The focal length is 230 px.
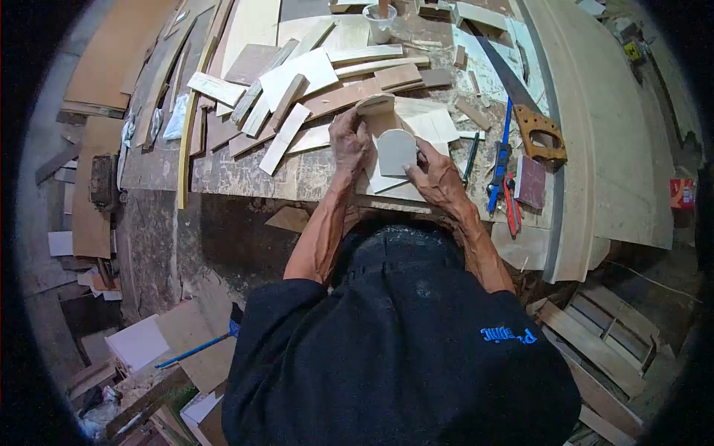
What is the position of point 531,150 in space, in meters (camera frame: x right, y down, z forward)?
(0.380, -0.163, 0.401)

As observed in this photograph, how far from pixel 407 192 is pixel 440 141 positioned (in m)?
0.122

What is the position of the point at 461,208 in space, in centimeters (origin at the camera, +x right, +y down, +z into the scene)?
(15.0, -2.0, 33.2)

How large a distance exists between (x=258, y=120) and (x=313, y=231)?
29.7cm

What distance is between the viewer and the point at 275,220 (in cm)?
139.0

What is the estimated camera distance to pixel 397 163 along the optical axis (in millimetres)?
424

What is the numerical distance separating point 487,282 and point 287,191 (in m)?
0.427

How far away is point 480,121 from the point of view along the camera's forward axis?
1.391 feet

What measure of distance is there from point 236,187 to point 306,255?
285 mm

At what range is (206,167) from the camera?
48.7cm

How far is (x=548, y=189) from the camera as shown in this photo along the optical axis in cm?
42.4

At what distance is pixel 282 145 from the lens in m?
0.444

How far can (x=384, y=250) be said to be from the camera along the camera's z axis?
403mm

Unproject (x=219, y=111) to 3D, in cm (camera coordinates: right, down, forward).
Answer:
(-36.2, -27.4, 43.6)

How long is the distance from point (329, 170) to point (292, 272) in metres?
0.223

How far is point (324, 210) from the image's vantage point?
37.7cm

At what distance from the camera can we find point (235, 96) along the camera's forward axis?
41.9cm

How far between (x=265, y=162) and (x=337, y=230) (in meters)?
0.236

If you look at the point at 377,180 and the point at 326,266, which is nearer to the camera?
the point at 326,266

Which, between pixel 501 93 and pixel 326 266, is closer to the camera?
pixel 326 266

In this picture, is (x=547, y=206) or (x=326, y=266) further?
(x=547, y=206)
